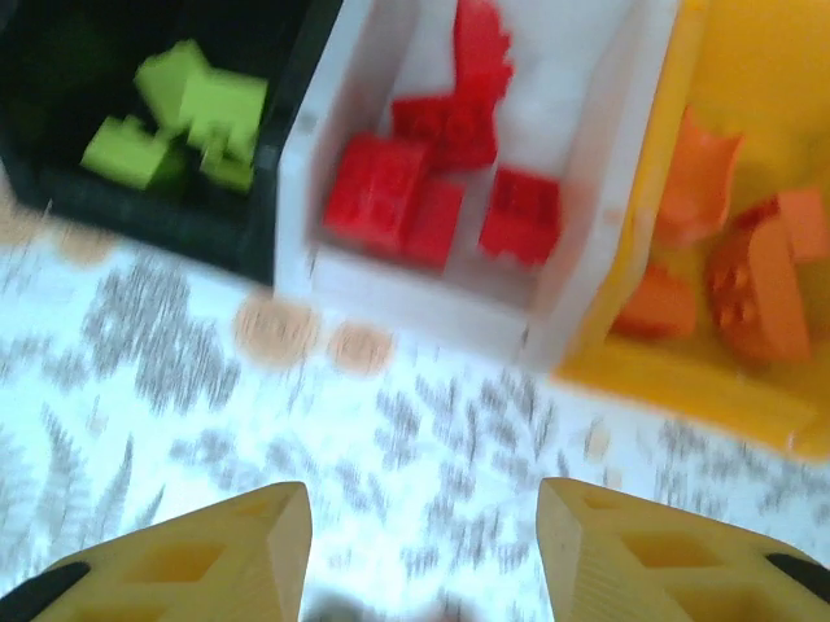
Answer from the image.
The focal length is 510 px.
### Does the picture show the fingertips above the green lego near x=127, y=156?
no

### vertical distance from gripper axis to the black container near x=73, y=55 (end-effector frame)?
0.080 m up

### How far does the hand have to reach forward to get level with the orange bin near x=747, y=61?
0.183 m

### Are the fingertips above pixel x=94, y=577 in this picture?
yes

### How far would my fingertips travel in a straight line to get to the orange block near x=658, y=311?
0.159 m

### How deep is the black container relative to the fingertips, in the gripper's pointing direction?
0.169 m

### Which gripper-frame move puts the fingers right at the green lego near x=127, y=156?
0.127 m left / 0.040 m up / 0.159 m forward

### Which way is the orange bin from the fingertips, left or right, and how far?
0.149 m right

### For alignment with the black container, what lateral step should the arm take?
0.146 m left

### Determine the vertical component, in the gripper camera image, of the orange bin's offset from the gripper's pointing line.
0.078 m up

